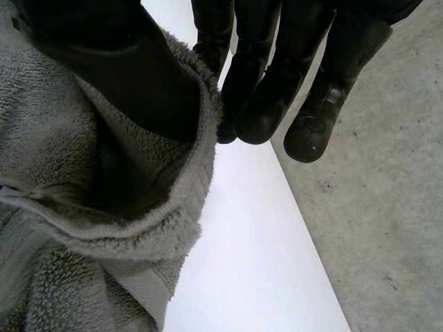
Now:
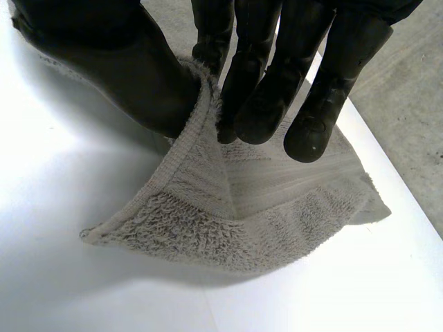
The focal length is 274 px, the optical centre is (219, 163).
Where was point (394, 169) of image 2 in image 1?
[290, 193]
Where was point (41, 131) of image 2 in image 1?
out of view
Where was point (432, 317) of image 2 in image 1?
out of view
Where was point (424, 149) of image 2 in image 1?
[316, 177]
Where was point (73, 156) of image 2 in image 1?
out of view
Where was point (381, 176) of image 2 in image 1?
[275, 201]
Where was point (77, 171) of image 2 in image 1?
out of view
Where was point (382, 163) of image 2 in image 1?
[279, 187]
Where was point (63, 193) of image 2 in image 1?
out of view
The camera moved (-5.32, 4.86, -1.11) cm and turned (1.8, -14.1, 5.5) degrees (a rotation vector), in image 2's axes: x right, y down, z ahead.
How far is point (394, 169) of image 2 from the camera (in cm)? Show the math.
In image 1: (290, 193)
Lens distortion: small
With the camera's turn undone = (290, 193) rotated by (-1.8, 14.1, -5.5) degrees = (372, 194)
Shift in y = 194 - 169 = 25 px
Pixels from centre = 194 - 163 = 31 px
Depth = (focal length · move down - pixels from centre · move ahead) / shift = (274 · 4.86 - 31 · (-1.11)) / 25 = (1331.64 - (-34.41)) / 25 = 1366.05 / 25 = 54.6 cm
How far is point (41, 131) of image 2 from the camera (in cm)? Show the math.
In image 1: out of view, so can't triangulate
Estimated depth ≈ 15.4 cm
